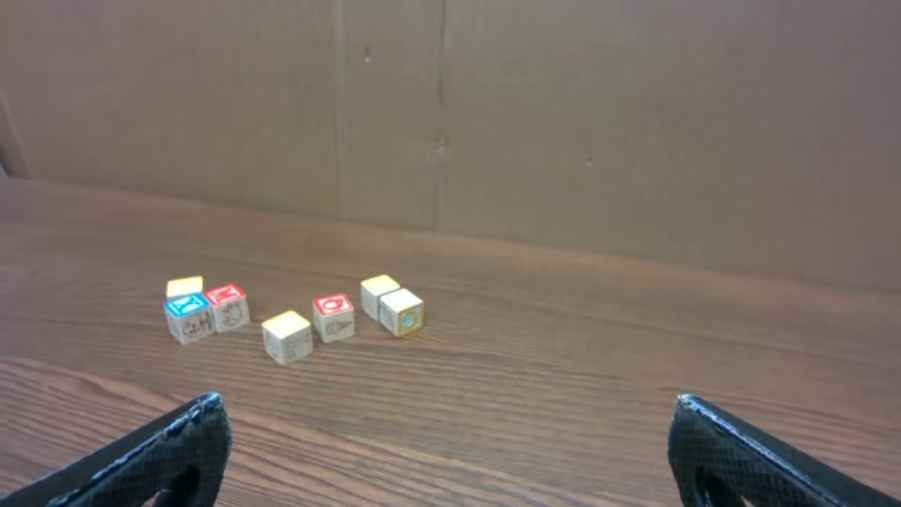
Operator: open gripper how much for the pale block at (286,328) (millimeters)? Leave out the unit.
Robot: 43
